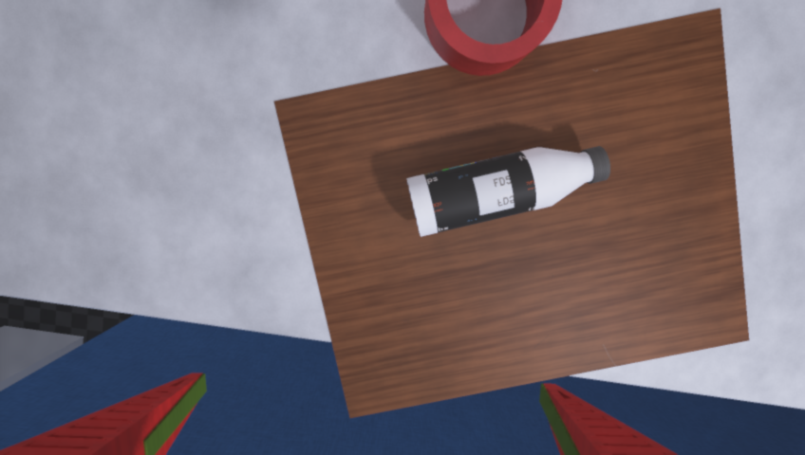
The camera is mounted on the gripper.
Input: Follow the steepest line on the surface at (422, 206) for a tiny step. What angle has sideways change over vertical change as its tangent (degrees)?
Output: 85
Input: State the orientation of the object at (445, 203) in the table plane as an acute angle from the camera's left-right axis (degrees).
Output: 13
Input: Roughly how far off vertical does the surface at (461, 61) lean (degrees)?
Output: 0
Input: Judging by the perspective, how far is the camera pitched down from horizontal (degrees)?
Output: 82
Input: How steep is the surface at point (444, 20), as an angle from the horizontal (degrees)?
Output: 0
